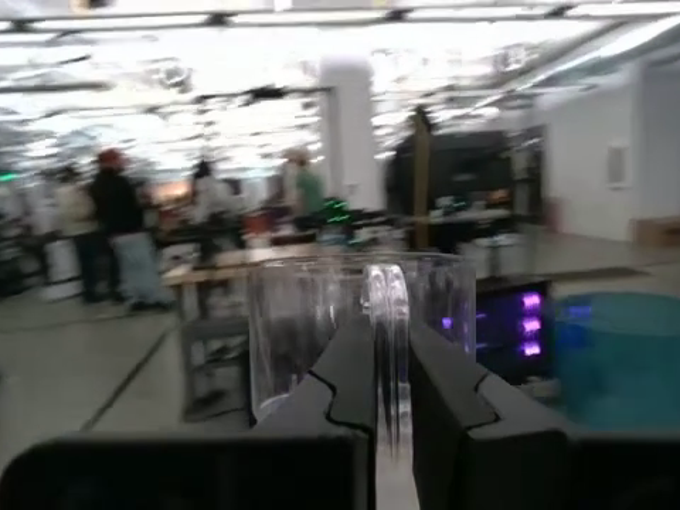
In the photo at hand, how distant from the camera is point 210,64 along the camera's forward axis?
4462 mm

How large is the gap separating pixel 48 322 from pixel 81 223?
109.1 cm

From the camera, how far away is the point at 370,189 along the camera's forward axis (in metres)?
4.52

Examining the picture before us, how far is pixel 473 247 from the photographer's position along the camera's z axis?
3011 mm

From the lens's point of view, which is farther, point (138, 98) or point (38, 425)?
point (138, 98)

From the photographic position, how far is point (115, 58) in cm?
448.6

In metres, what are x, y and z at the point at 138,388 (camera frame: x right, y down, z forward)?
(-1.305, 0.865, 2.948)

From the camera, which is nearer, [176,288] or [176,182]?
[176,288]

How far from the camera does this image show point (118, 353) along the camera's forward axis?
142.29 inches

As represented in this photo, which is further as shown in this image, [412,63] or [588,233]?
[588,233]

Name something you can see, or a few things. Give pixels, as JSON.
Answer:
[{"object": "small clear cup", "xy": [289, 323]}]

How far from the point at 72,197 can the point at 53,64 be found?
1.33 m

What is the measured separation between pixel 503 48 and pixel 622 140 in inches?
77.67

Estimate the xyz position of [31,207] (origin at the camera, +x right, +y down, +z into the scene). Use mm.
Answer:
(-3306, -509, 4898)

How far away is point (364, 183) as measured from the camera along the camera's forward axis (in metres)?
4.51

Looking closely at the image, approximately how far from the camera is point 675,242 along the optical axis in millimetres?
5469

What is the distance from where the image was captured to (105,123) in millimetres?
4673

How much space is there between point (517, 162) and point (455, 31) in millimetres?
2354
